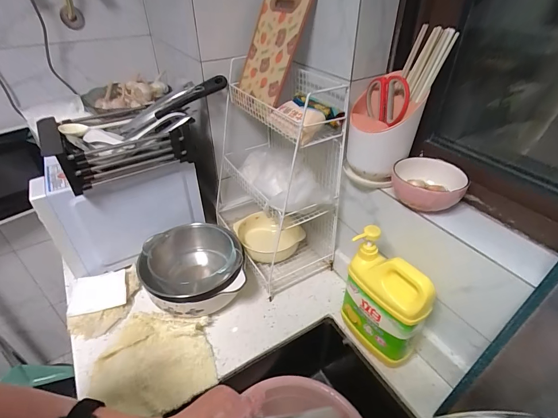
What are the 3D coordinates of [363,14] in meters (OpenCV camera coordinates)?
(0.132, -0.304, 0.500)

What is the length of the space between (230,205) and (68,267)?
419 mm

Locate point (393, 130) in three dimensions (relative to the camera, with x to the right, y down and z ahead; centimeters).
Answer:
(18.8, -12.9, 52.8)

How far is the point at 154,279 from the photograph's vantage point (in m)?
0.644

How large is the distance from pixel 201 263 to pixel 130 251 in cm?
17.9

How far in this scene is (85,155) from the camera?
59.1 cm

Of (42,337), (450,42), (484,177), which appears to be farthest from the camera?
(42,337)

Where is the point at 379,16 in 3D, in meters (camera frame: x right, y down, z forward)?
(0.163, -0.314, 0.523)

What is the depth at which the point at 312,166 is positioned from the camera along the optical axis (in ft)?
2.252

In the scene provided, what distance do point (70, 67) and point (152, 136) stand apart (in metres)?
0.559

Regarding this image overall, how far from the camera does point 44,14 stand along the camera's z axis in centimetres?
86.5

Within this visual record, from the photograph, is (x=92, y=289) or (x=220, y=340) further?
(x=92, y=289)

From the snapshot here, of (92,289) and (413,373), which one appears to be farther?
(92,289)

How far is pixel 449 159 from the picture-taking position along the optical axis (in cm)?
54.7

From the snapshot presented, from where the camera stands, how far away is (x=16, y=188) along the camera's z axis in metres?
0.928

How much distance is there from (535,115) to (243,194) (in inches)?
40.25

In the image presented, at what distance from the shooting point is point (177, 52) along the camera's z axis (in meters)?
0.792

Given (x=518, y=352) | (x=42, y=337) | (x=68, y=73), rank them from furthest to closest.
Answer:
(x=42, y=337), (x=68, y=73), (x=518, y=352)

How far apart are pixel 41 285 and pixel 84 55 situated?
834 millimetres

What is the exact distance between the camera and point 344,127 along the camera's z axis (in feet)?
1.886

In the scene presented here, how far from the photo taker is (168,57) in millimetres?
853

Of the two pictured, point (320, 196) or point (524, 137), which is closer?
point (320, 196)

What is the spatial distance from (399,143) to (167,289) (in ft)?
1.692
